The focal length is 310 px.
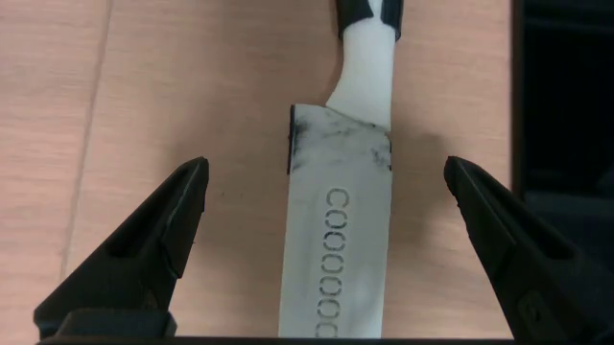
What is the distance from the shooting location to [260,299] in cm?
15.6

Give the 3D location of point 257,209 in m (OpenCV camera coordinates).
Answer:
(-0.025, 0.019, 0.164)

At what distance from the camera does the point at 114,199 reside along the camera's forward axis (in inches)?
6.33

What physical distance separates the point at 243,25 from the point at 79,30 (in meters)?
0.092

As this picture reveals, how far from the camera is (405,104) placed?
0.177 meters

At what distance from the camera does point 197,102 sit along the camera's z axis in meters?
0.172

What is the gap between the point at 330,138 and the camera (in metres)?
0.145

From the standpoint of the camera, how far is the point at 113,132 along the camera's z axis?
16.7cm

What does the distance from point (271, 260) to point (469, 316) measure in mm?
106

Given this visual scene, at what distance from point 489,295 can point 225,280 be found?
0.137m

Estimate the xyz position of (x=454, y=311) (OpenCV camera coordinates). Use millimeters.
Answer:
(77, 72, 161)

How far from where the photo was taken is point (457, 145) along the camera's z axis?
175 millimetres

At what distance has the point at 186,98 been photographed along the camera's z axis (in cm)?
17.2

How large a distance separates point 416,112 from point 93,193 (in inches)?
7.04
